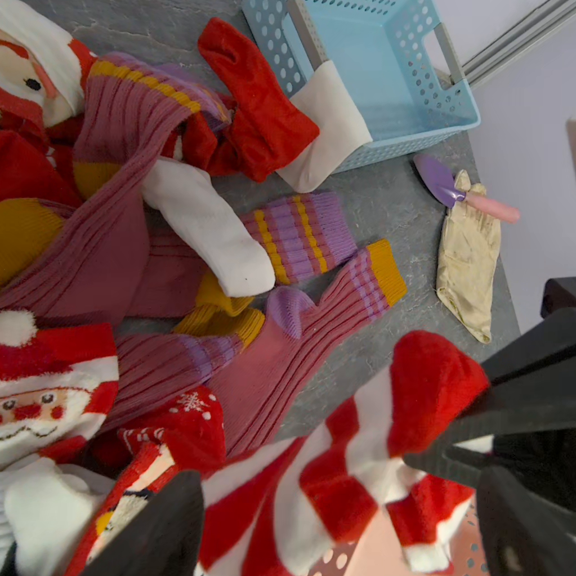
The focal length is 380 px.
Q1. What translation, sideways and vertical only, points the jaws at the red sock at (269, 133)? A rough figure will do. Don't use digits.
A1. Five centimetres to the left / four centimetres up.

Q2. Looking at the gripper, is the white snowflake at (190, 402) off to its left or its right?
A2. Left.

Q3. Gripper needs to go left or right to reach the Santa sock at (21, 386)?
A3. Left.

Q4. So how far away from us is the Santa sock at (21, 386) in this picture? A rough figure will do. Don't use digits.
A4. Twenty centimetres.

